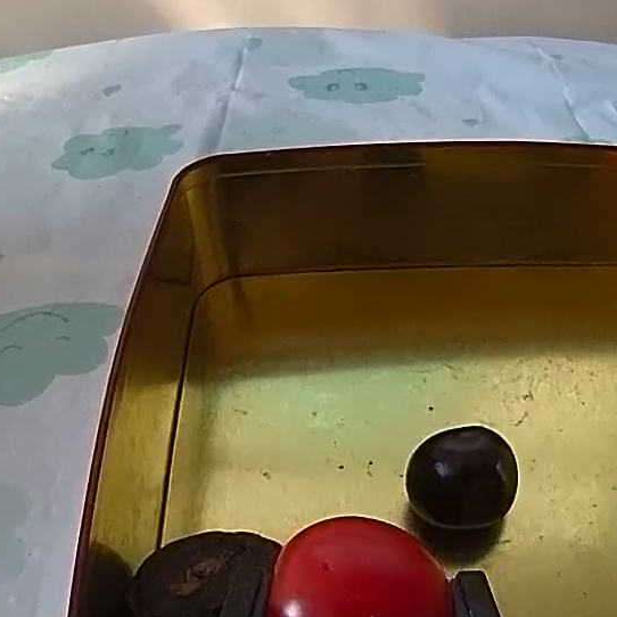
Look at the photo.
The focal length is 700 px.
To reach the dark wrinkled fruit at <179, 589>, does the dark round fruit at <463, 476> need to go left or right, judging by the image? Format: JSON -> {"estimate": "left"}
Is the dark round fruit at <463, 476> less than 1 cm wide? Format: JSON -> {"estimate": false}
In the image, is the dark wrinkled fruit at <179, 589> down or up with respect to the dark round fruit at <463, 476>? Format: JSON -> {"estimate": "down"}
